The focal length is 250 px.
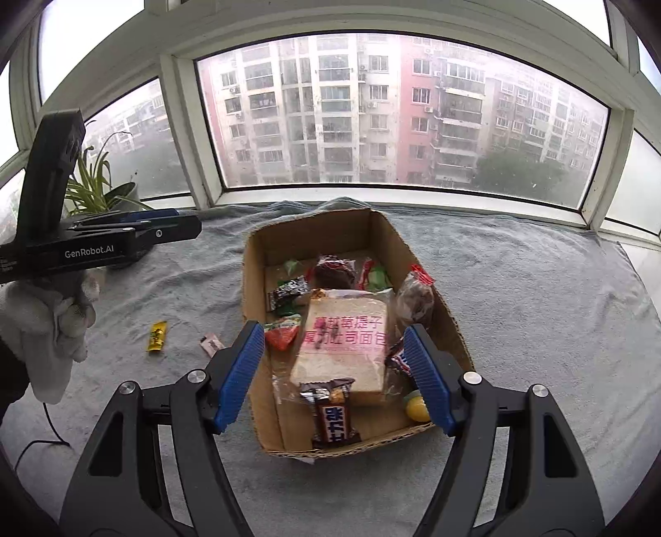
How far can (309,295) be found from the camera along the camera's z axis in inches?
10.31

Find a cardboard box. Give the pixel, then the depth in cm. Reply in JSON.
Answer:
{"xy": [253, 285], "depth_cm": 26.0}

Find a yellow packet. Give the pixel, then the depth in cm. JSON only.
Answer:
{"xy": [157, 336], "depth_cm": 24.9}

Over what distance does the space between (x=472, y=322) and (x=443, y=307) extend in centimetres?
8.5

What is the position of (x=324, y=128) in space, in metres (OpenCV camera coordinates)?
(-0.013, -0.220, 0.380)

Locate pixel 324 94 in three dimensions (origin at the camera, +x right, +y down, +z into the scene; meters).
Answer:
(-0.011, -0.263, 0.339)

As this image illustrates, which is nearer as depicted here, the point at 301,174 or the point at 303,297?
the point at 303,297

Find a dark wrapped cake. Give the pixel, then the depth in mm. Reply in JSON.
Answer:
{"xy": [334, 269], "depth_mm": 279}

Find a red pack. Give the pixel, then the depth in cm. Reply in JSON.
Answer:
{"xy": [283, 336], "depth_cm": 23.0}

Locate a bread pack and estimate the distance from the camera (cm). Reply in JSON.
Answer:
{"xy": [345, 343], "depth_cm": 20.4}

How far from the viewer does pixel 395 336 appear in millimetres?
205

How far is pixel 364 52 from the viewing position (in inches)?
11.08

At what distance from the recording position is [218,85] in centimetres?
32.7

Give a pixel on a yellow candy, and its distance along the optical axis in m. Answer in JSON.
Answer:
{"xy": [416, 407], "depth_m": 0.169}

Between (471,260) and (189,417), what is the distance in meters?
0.36

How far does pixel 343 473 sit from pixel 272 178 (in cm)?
45.9

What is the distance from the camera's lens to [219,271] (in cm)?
33.1

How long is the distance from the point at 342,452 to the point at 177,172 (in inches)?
22.09

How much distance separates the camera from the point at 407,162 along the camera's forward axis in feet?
1.32

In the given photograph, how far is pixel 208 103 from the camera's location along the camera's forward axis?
349mm

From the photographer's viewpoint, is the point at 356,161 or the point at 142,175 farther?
the point at 142,175

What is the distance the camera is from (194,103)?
1.077 feet

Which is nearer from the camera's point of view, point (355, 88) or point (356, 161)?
point (355, 88)
